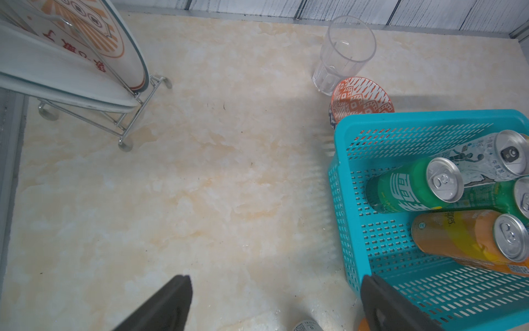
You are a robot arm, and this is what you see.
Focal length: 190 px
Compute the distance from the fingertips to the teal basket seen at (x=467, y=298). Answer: 0.335 m.
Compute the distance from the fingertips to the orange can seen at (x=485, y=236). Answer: 0.295 m.
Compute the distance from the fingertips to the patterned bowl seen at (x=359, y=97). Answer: 0.341 m.
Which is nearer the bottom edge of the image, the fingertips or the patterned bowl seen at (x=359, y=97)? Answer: The fingertips.
